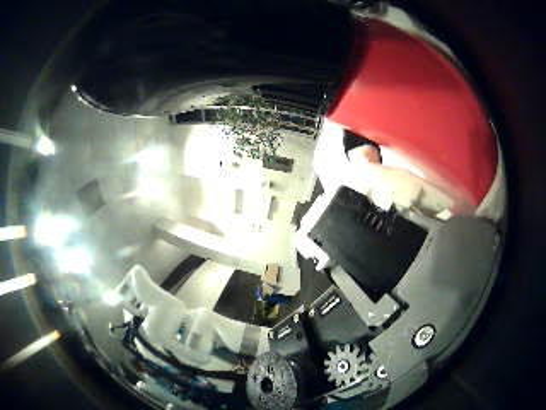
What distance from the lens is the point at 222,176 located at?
10.838 ft

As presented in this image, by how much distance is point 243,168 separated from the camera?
3175mm

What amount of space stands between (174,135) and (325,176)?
14.076 feet

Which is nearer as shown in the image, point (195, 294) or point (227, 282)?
point (195, 294)

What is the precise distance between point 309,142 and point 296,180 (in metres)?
0.969

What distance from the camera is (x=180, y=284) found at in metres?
3.396

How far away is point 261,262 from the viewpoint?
2.888 metres

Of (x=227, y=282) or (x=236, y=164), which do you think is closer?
(x=236, y=164)

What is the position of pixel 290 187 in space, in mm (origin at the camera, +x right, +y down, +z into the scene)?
(495, -383, 3279)

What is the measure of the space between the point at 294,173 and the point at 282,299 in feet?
10.253

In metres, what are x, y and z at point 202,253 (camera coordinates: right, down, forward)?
(-1.888, 1.407, 3.093)

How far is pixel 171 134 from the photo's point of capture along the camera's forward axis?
2936mm

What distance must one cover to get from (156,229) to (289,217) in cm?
423.7

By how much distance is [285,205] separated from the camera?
3669 mm

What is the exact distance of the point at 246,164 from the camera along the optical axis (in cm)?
312.7

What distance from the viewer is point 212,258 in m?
3.085

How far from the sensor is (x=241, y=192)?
364.0cm

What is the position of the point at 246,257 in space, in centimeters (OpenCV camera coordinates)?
(-61.1, 134.4, 296.0)

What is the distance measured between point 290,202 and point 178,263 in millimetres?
4850

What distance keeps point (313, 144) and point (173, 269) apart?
6.175 metres
